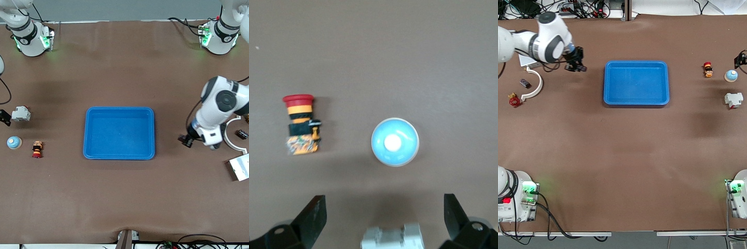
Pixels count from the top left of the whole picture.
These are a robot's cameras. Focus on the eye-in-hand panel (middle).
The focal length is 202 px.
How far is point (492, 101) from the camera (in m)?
0.275
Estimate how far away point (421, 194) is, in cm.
27.8
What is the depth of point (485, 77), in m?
0.276
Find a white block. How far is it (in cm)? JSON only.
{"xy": [391, 238], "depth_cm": 25.3}
